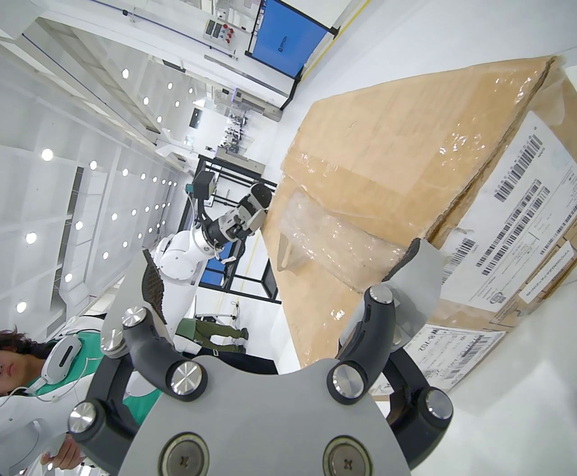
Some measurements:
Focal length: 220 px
Q: Check whether the distance from the camera to the box @ (x=382, y=158) exceeds 10 inches.
A) No B) Yes
A: A
Q: Distance of the point at (x=391, y=195) from camera < 2.2 inches?
A) No B) Yes
A: A
Q: Estimate how far from the lens the point at (x=171, y=208) is.
A) 57 inches B) 29 inches C) 112 inches D) 221 inches
A: D
Q: Please give distance of the box @ (x=382, y=158) from the point at (x=65, y=290).
A) 110 inches B) 209 inches
A: B
Q: What's the camera depth reading for the point at (x=403, y=15)?
A) 34 inches B) 58 inches
A: B
Q: Could you check which is nearer to the camera, the point at (x=374, y=169) or the point at (x=130, y=286)?
A) the point at (x=130, y=286) B) the point at (x=374, y=169)
A: A
Q: Is the point at (x=65, y=290) more than 70 inches from where the picture was taken?
A) Yes B) No
A: A
